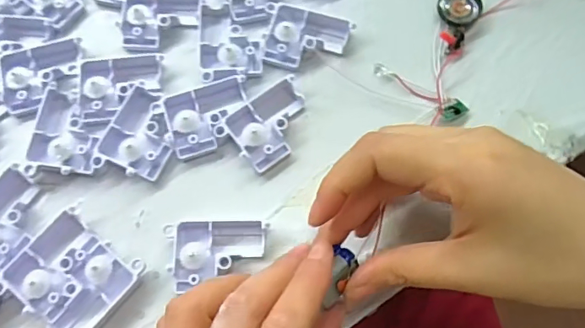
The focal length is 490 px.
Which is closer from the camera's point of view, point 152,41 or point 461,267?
point 461,267

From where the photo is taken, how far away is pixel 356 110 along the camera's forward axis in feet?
0.919

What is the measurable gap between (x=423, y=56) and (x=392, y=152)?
11.6cm

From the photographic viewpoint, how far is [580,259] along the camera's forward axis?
0.621ft

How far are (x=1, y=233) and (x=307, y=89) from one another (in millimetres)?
179

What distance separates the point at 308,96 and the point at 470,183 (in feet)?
0.406

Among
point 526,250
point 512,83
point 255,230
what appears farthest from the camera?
point 512,83

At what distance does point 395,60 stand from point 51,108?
198mm

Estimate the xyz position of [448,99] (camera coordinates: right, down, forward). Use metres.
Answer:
(0.089, -0.037, 0.279)

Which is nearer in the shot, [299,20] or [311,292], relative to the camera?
[311,292]

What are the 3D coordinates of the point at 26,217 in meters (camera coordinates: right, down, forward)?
(-0.139, 0.028, 0.259)

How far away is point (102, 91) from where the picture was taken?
0.900ft

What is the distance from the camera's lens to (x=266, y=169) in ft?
0.874

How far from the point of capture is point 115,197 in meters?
0.266

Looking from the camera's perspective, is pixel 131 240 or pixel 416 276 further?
pixel 131 240

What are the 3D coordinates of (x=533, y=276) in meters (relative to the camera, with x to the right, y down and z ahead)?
(0.096, 0.045, 0.195)

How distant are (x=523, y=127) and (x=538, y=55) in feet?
0.160

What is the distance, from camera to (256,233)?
250 millimetres

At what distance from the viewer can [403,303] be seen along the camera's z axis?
0.400 meters

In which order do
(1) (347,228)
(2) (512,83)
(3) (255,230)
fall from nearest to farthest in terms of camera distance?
1. (1) (347,228)
2. (3) (255,230)
3. (2) (512,83)

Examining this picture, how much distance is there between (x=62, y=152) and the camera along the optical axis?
0.261 metres

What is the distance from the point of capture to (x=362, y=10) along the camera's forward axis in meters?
0.301

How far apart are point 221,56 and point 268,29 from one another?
32mm
